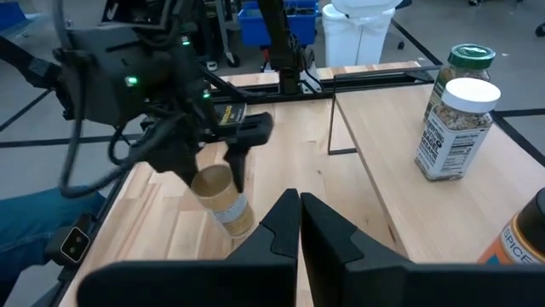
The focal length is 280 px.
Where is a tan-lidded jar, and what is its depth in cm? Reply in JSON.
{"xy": [215, 190], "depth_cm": 34.9}
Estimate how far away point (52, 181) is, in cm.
167.2
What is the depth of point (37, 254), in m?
0.571
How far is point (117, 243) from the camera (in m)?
0.462
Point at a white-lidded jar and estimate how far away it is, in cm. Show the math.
Location: (458, 123)
Opposite edges: (428, 178), (482, 80)
Size in pixels = √((482 - 428)² + (178 - 80)²) = 112 px
Real size ≈ 11.1 cm
Depth = focal length · real size / size in pixels = 280 · 11.1 / 112 = 27.8 cm
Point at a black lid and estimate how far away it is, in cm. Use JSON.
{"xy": [530, 221], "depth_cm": 16.0}
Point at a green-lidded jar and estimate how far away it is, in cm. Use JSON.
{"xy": [470, 60], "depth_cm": 30.8}
